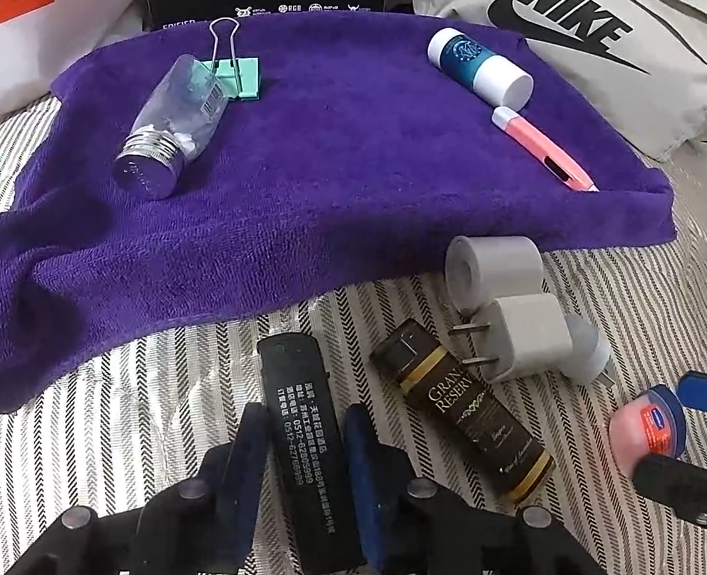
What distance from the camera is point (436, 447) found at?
124mm

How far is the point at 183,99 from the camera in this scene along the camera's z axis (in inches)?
6.37

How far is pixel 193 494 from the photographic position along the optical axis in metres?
0.069

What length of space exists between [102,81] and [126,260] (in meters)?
0.167

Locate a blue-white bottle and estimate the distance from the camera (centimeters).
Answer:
(477, 64), 22.2 centimeters

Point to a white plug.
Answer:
(523, 337)

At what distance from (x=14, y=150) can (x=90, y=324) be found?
0.198 m

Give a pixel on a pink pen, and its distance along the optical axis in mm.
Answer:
[543, 148], 207 mm

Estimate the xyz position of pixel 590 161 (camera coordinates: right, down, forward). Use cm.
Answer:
(16.4, -8.8, 21.9)

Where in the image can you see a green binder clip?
[234,68]

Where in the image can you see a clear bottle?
(171, 131)

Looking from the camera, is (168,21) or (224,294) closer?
(224,294)

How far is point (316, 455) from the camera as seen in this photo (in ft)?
0.356

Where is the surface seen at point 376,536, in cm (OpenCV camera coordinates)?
(0.6, 5.1, 6.7)

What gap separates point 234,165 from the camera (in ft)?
0.577

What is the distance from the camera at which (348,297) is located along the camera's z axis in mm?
150

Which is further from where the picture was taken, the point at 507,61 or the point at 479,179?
the point at 507,61

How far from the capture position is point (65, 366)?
0.380ft

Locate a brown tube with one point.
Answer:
(467,410)

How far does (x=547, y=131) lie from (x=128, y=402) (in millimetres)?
292

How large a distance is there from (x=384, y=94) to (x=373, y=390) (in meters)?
0.186

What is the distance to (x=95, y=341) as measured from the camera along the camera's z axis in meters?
0.121

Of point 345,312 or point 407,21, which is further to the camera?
point 407,21
